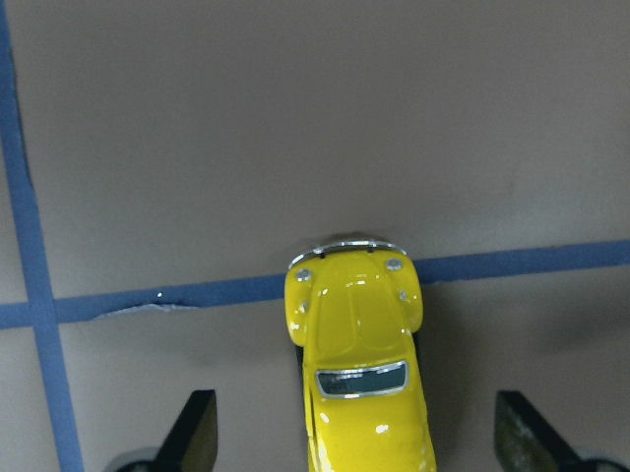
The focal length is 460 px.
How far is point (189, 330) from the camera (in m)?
0.181
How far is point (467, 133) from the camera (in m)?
0.170
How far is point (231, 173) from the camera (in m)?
0.173
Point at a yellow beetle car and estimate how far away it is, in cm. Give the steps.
Location: (352, 297)
Endpoints: (302, 363), (414, 353)
Size in the image = sqrt((414 - 302)^2 + (363 - 353)^2) = 112 px
Real size ≈ 3.7 cm
Depth = focal length * real size / size in the image = 460 * 3.7 / 112 = 15.2 cm
